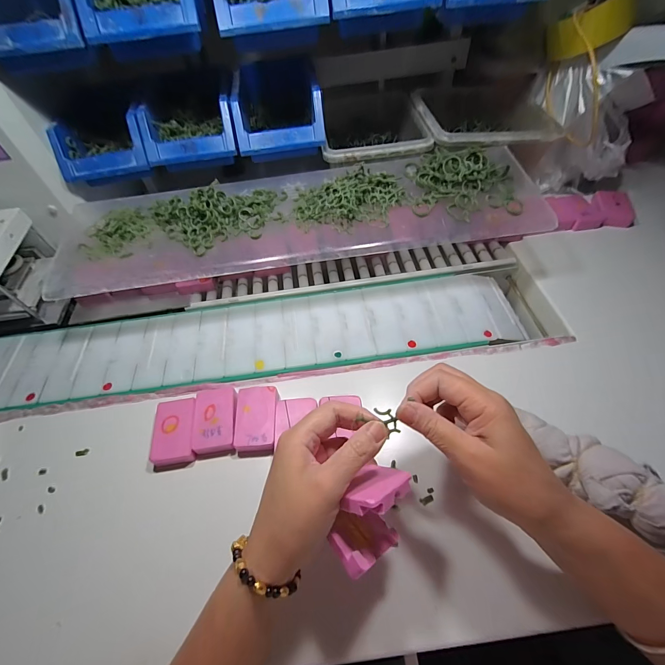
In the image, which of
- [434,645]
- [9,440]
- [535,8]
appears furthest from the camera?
[535,8]

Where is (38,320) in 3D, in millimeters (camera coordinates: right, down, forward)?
(-429, -18, 472)

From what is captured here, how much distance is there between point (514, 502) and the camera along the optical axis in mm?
206

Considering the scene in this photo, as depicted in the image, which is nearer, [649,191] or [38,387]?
[38,387]

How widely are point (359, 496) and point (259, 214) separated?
345 mm

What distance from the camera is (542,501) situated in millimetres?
204

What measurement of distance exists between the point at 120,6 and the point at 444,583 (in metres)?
0.66

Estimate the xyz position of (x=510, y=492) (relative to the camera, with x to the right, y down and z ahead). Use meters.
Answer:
(0.111, 0.100, 0.207)

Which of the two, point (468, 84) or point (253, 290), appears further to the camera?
point (468, 84)

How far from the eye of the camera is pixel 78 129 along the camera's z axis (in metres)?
0.49

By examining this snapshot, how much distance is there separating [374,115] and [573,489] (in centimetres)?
63.9

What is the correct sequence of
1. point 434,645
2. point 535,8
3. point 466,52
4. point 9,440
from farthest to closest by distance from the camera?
point 466,52, point 535,8, point 9,440, point 434,645

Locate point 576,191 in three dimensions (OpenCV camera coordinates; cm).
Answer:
(43.1, -25.0, 59.7)

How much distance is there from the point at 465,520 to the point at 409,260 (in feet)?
1.17

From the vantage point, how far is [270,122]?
55.5cm

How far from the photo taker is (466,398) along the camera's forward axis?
23.5cm

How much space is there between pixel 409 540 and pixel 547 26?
2.330 ft

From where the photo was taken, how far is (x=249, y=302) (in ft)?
1.57

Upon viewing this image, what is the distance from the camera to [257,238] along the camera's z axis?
413mm

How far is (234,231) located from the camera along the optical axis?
1.337 ft

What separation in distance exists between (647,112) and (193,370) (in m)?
0.96

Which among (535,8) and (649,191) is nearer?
(535,8)

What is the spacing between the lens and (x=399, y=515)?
0.31 metres
